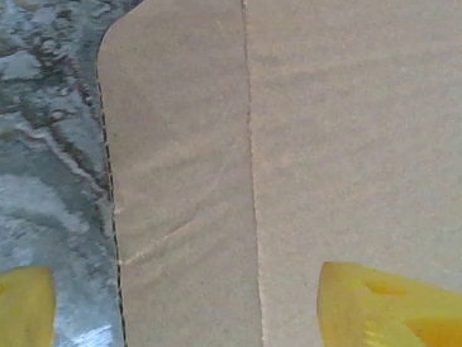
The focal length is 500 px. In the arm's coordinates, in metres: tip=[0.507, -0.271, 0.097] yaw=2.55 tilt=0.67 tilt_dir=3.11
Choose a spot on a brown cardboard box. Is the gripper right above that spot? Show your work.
Brown cardboard box: at (346, 88)
Going straight down, the gripper lands at: (52, 197)
Offset right in the picture ≈ 0.135 m
Offset up in the picture ≈ 0.028 m
Picture right, in the arm's axes = (cos(yaw), sin(yaw)) = (cos(2.55), sin(2.55)) = (-0.830, 0.558)
Picture up, in the arm's axes = (-sin(yaw), cos(yaw)) = (-0.558, -0.830)
Move = offset right · picture right + offset up · picture up = 0.135 · (-0.830, 0.558) + 0.028 · (-0.558, -0.830) = (-0.128, 0.052) m
New position = tip + move = (0.507, -0.271) + (-0.128, 0.052) = (0.379, -0.219) m
Length of the move = √((-0.128)² + 0.052²) = 0.138 m
Lined up (within 0.02 m)? 0.138 ≥ 0.02, so no
